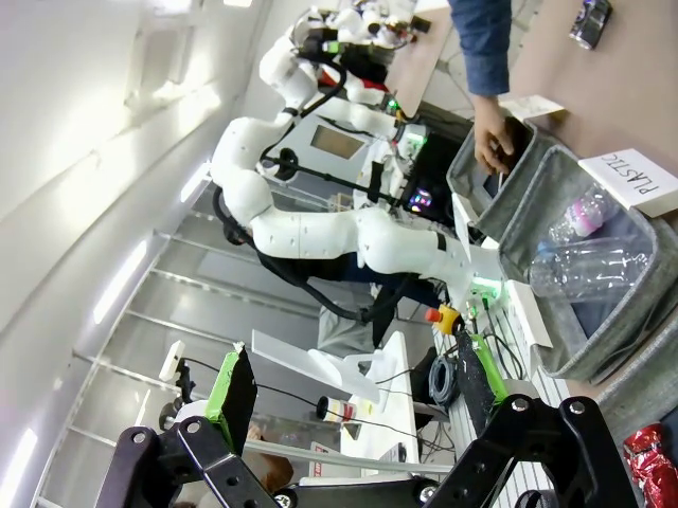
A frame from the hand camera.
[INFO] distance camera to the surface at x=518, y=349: 68.5 centimetres.
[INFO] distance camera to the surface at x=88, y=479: 182.1 centimetres.
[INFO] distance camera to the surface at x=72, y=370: 231.2 centimetres.
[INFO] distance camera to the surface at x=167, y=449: 9.1 centimetres.
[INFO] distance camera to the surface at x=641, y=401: 28.2 centimetres.
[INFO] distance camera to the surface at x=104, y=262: 266.3 centimetres.
